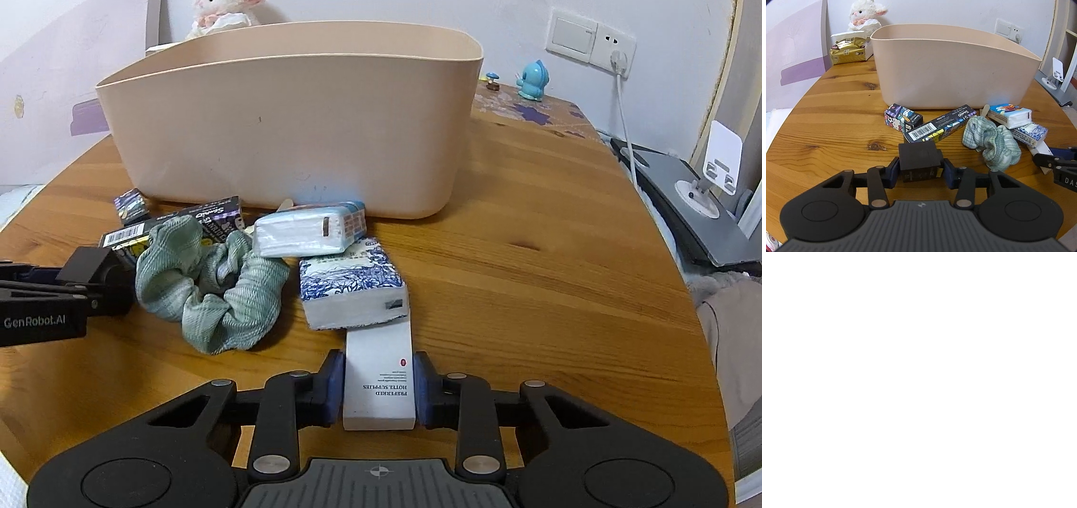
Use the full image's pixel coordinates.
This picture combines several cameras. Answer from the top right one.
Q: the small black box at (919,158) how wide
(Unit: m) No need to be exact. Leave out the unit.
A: 0.04
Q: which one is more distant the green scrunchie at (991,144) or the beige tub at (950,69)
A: beige tub
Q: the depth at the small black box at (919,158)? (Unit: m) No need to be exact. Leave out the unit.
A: 0.13
